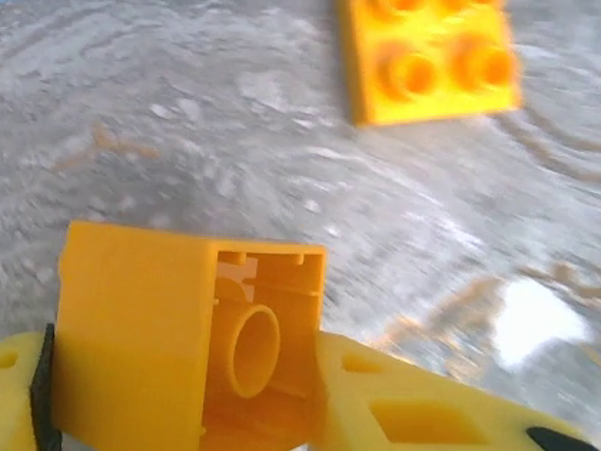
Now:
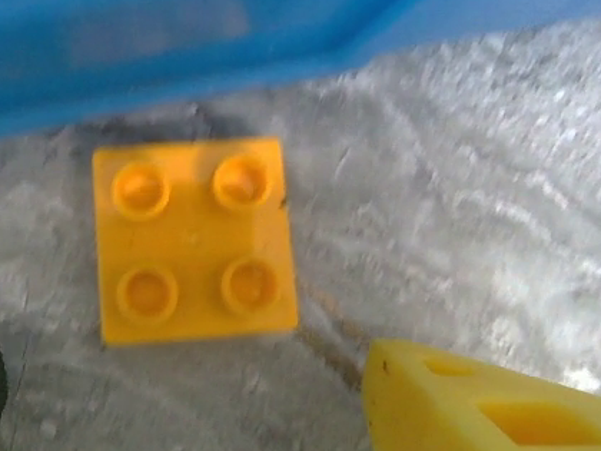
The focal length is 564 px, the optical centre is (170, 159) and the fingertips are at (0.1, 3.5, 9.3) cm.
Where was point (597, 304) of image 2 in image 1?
out of view
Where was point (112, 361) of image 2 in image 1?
[357, 149]
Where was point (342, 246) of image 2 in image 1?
[527, 53]
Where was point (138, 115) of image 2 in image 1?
out of view
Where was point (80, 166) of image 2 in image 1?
out of view
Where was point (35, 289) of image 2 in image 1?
[289, 95]
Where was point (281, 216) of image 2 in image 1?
[504, 17]
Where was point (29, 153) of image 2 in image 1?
out of view
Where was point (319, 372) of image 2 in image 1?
[514, 151]
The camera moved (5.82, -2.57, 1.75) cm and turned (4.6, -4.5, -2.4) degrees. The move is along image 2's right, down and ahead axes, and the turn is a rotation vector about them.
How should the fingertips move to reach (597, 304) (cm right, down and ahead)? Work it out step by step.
In image 1: out of view, so can't triangulate
Estimated depth ≈ 9.9 cm
Right of the camera ≈ 7.7 cm
Down from the camera ≈ 2.6 cm
From the fingertips = (right, down, depth) - fingertips = (7.7, 2.6, 9.9) - (0.1, 3.5, 9.3) = (7.6, -0.9, 0.6) cm
If I closed now, would that point be between the fingertips? no
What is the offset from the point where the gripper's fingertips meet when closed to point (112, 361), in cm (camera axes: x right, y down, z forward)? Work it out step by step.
In image 1: (357, 149)
Lens distortion: small
Corrected for the turn = (357, 149) rotated by (-4.6, 4.5, 2.4) degrees = (407, 204)
Disparity in x = 407 - 112 = 295 px
Pixels from centre = 407 - 170 = 237 px
Depth = (focal length · move right - pixels from centre · move ahead) / disparity = (564 · 5.82 - 237 · 1.75) / 295 = (3282.48 - 414.75) / 295 = 2867.73 / 295 = 9.7 cm
Right of the camera = (x - centre x) · depth / focal length = (112 - 170) · 9.7 / 564 = -1.0 cm
Down from the camera = (y - centre y) · depth / focal length = (361 - 159) · 9.7 / 564 = 3.5 cm
From the fingertips = (right, down, depth) - fingertips = (-1.0, 3.5, 9.7) - (0.1, 3.5, 9.3) = (-1.1, 0.0, 0.4) cm
If I closed now, would that point be between the fingertips? yes
